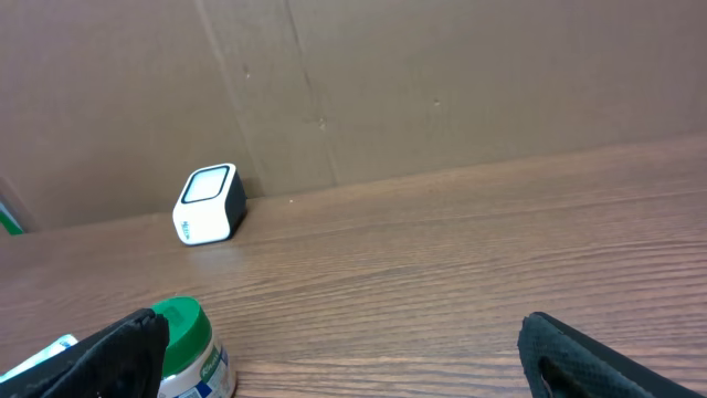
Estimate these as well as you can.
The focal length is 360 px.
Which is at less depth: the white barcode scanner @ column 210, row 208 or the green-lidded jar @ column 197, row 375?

The closer one is the green-lidded jar.

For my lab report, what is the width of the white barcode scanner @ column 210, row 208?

Maybe 11.6 centimetres.

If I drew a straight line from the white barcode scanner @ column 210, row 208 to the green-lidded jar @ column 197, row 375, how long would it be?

About 32.5 centimetres.

